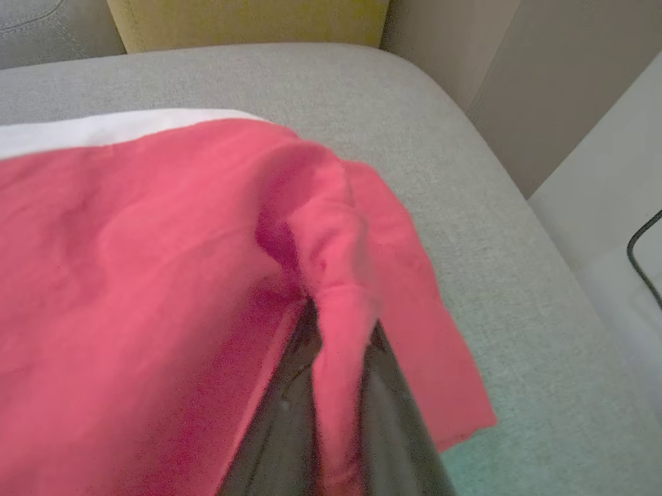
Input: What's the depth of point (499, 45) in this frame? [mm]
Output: about 301 millimeters
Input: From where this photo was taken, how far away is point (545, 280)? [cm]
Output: about 19.5 centimeters
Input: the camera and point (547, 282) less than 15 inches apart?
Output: yep
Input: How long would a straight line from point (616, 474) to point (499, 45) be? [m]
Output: about 0.322 meters
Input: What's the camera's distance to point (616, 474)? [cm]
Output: about 13.6 centimeters
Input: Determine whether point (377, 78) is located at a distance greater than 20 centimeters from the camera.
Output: yep
